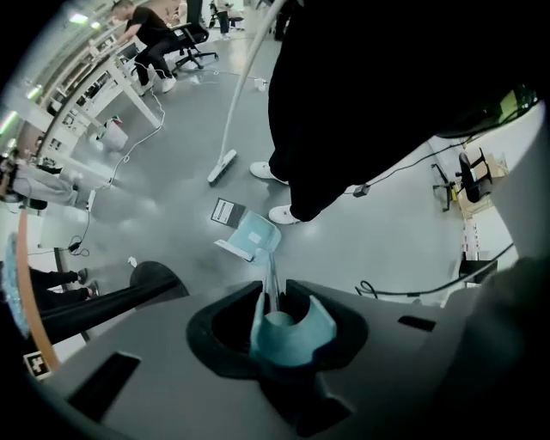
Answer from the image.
**Question:** How far away from the viewer does the dustpan at <254, 236> sit in millimetres? A rough figure will do.
**Answer:** 775 mm

**Question:** Tell me the distance between the camera and the point at <186, 128>. I need it in millimetres. A rough figure will do.
**Answer:** 812 mm

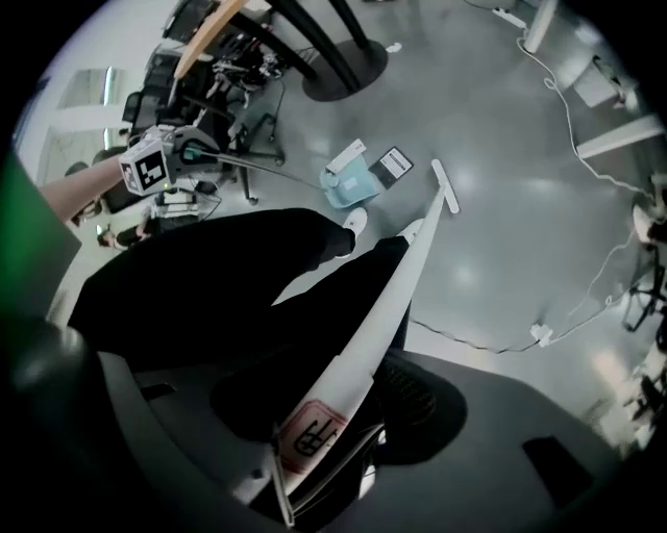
**Question:** How far away from the viewer does the point at <247, 194> sit in millimetres? A rough figure will do.
**Answer:** 1121 mm

**Question:** Tell me the distance between the camera and the point at <300, 136>. I need it in millimetres. A rough figure will do.
**Answer:** 886 mm

